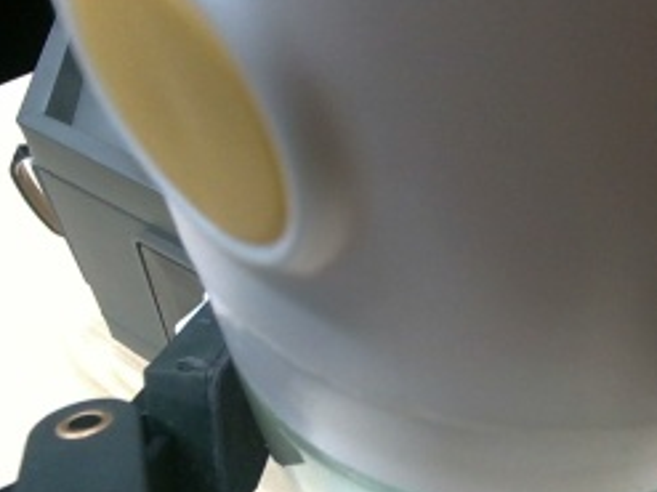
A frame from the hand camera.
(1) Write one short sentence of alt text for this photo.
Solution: A blurry close-up of a pale, rounded object in front of a grey box on a light surface.
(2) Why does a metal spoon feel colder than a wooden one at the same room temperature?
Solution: Metal conducts heat away from your hand faster than wood does.
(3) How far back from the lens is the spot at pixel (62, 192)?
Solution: Approx. 11.0 inches.
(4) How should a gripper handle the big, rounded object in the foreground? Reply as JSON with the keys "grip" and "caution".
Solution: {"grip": "close evenly on opposite sides of the curved body", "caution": "use gentle pressure, since the smooth surface may slip"}
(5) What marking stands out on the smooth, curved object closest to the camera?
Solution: a yellow oval with a pale rim
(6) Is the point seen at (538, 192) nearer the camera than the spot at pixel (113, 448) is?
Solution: Yes.
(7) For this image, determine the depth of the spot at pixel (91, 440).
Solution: Approx. 2.7 inches.
